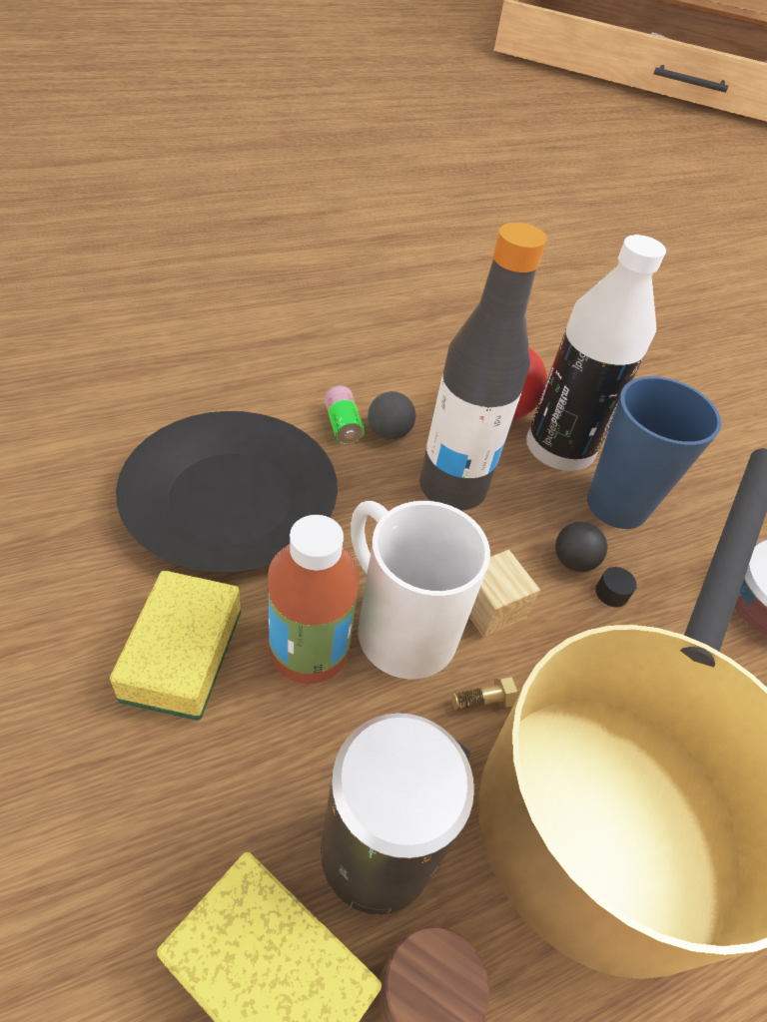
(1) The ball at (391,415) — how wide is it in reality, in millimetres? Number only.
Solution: 42
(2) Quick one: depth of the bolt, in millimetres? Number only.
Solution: 476
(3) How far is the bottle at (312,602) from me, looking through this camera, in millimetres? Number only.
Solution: 413
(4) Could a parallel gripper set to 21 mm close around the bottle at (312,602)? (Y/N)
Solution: N
